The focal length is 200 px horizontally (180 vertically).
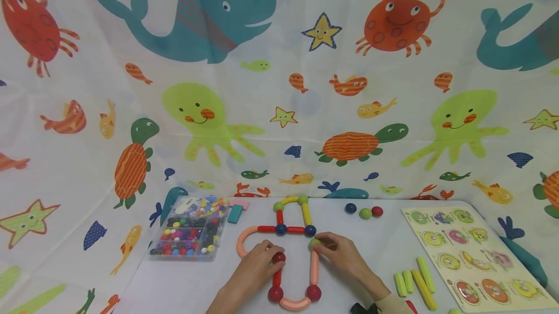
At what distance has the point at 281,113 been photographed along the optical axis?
1.551 feet

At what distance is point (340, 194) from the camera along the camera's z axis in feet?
2.28

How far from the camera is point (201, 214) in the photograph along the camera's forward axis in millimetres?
628

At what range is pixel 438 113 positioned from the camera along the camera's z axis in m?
0.47

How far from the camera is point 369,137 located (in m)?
0.53

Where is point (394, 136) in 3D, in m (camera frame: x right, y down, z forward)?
(0.284, -0.059, 0.525)

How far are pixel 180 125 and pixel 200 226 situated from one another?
0.32 meters

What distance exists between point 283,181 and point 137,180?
385mm

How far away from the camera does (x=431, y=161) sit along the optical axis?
58.6 cm

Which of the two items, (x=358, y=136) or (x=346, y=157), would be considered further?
(x=346, y=157)

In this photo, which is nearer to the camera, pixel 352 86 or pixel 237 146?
pixel 352 86

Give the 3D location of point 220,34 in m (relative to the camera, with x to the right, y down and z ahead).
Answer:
(-0.113, -0.241, 0.359)

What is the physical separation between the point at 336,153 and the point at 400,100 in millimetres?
206

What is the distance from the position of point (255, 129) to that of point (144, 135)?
275 millimetres

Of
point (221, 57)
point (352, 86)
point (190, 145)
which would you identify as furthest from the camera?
point (190, 145)

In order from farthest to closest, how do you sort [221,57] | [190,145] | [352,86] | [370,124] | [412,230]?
[412,230] → [190,145] → [370,124] → [352,86] → [221,57]

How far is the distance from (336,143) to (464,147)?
13.76 inches

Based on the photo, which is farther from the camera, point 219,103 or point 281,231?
point 281,231

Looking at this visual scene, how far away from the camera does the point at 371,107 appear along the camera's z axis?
18.25 inches

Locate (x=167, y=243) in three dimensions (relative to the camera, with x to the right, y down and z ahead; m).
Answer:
(-0.313, 0.257, 0.549)

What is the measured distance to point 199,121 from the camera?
489 millimetres

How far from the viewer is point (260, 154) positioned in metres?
0.57

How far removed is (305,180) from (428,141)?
0.35 metres
